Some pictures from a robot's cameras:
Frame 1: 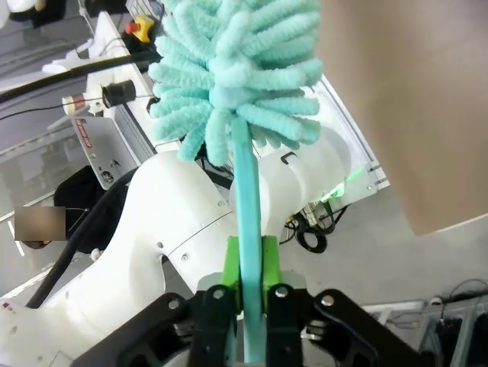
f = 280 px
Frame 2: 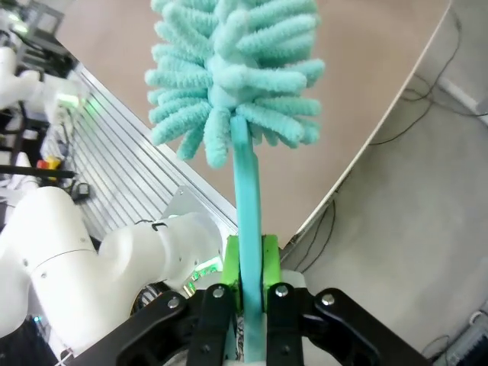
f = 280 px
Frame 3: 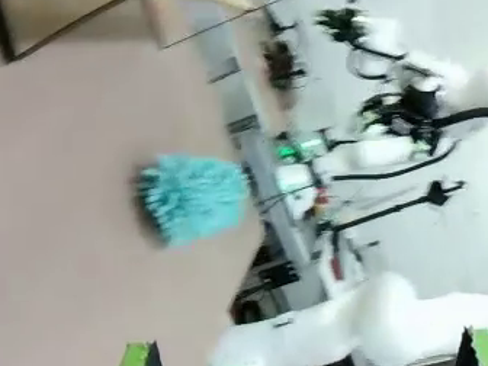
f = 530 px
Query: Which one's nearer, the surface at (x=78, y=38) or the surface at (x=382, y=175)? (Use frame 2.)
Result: the surface at (x=78, y=38)
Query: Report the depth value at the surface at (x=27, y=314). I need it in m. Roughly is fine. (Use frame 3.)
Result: 0.4m
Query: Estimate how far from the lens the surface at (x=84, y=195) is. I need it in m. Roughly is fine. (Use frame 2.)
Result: 0.8m
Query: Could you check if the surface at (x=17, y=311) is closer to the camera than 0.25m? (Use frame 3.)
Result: no
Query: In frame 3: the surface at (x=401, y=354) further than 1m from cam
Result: no
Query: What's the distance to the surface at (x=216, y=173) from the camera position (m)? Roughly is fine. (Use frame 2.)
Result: 0.5m
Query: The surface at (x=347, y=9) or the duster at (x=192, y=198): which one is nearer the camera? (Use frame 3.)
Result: the duster at (x=192, y=198)
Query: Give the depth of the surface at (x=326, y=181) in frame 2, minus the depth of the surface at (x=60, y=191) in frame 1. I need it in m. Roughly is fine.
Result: -1.0m
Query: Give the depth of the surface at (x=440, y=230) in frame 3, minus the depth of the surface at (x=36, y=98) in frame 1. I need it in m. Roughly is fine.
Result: 1.0m
